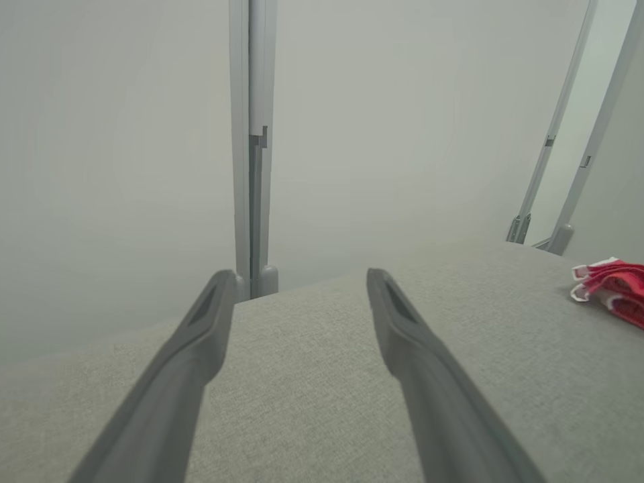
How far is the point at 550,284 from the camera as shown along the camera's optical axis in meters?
0.40

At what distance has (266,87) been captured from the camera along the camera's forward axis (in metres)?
0.53

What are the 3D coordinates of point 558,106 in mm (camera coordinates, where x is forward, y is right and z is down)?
(1014, 713, -408)

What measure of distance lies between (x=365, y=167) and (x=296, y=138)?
0.587 feet

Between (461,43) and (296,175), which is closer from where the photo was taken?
(296,175)

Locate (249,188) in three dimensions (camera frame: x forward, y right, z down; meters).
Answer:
(0.576, -0.127, -0.092)

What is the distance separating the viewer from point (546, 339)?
291 millimetres

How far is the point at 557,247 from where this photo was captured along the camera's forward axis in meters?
1.07

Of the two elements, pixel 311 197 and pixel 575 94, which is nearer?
pixel 311 197

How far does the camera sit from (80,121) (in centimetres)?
39.0

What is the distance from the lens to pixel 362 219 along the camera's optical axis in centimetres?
75.5

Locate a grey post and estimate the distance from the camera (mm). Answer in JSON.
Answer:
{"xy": [254, 147], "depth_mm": 554}

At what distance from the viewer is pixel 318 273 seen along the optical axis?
745 mm

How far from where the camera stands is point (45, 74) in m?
0.35

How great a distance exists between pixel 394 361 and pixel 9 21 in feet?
1.63

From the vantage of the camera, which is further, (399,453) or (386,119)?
(386,119)

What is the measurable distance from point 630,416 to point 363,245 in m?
0.60

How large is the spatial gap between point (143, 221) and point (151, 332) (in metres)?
0.25
